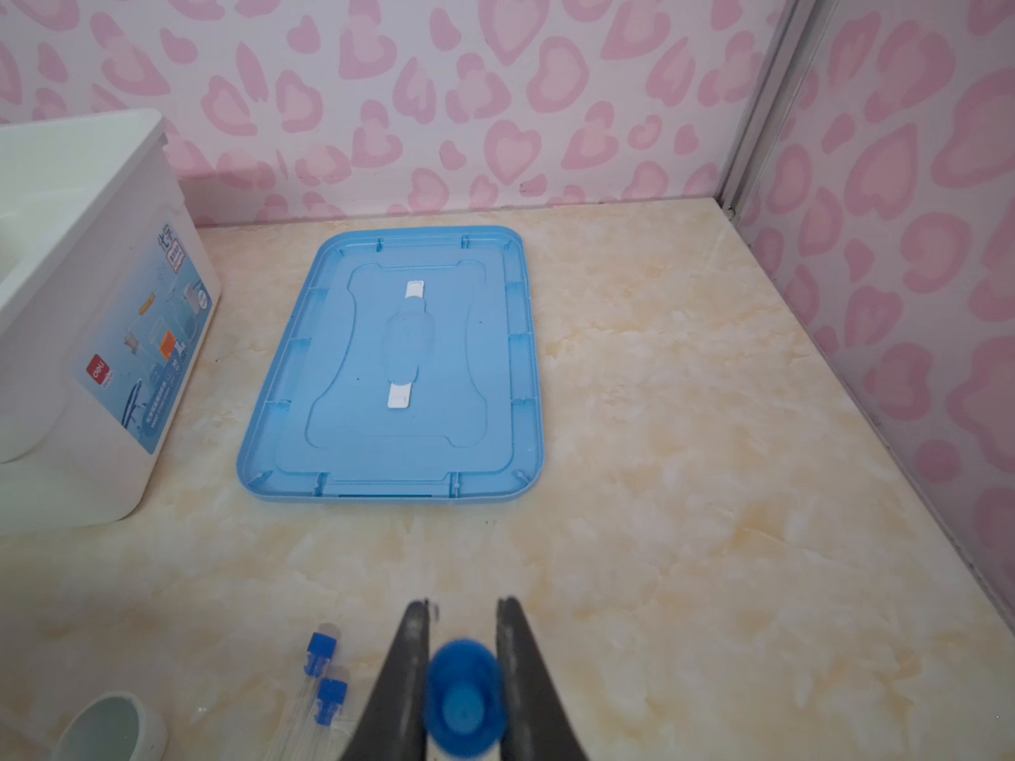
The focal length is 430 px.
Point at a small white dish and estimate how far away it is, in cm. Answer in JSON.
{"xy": [118, 730], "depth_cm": 23.6}
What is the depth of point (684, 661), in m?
0.254
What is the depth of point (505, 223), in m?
0.552
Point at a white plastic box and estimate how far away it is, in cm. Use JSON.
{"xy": [38, 289], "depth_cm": 24.2}
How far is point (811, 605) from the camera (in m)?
0.268
